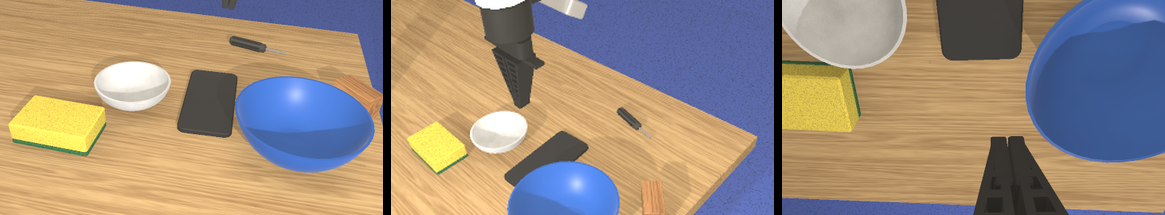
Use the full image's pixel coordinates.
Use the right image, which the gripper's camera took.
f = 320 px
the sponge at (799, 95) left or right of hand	Left.
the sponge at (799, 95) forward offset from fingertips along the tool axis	14.9 cm.
